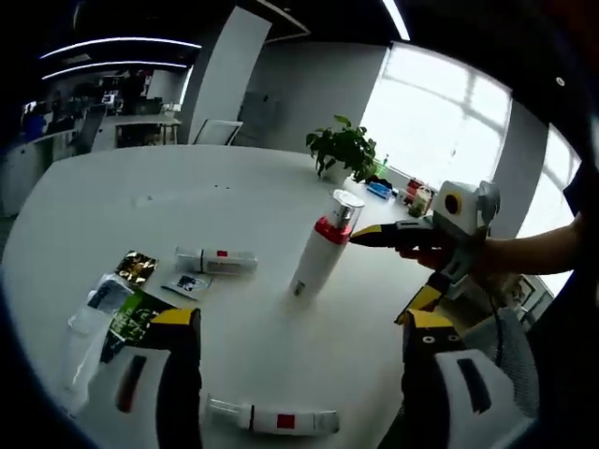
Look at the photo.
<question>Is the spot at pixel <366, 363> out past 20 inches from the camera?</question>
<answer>No.</answer>
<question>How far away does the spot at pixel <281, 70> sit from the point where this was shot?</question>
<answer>Around 2.647 meters.</answer>
